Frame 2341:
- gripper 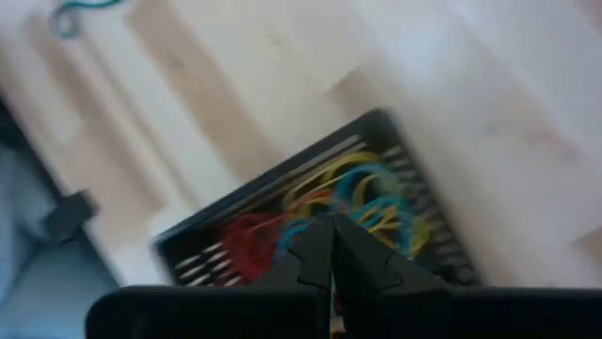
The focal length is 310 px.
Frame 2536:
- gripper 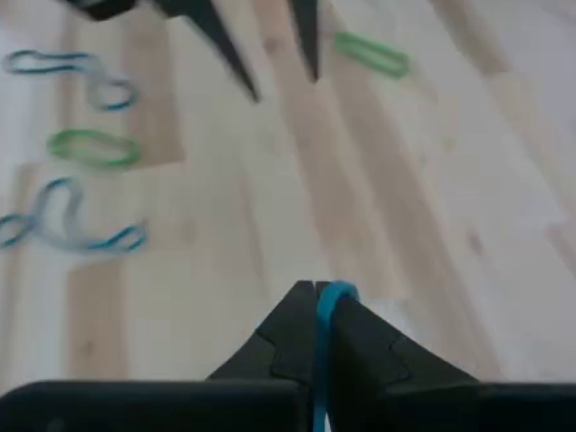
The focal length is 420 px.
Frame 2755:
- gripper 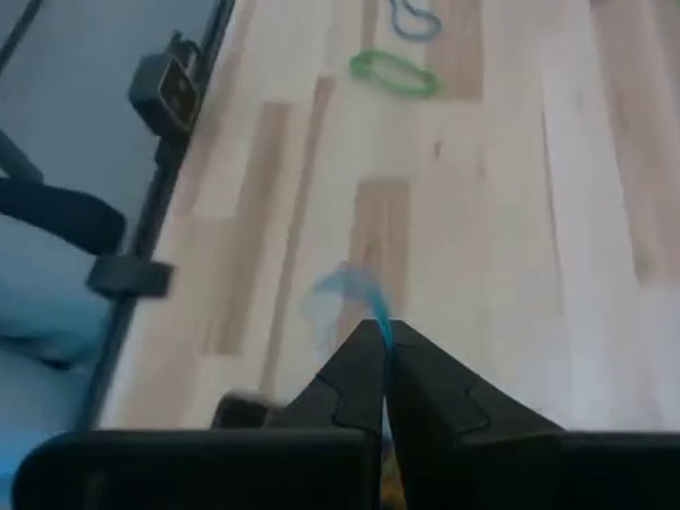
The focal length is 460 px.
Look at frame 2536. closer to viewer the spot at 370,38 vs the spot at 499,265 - the spot at 499,265
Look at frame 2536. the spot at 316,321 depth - 0.082 meters
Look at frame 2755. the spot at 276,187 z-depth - 0.342 meters
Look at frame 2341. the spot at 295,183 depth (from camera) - 0.197 meters
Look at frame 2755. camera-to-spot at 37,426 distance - 0.572 meters
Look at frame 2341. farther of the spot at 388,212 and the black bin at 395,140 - the spot at 388,212
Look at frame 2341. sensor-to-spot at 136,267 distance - 0.254 meters
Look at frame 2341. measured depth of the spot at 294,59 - 0.206 meters
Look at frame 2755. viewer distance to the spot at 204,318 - 0.303 meters
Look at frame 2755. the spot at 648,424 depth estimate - 0.241 meters
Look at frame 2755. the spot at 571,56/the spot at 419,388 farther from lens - the spot at 571,56
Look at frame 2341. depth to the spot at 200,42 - 0.223 meters
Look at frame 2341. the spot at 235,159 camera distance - 0.223 meters
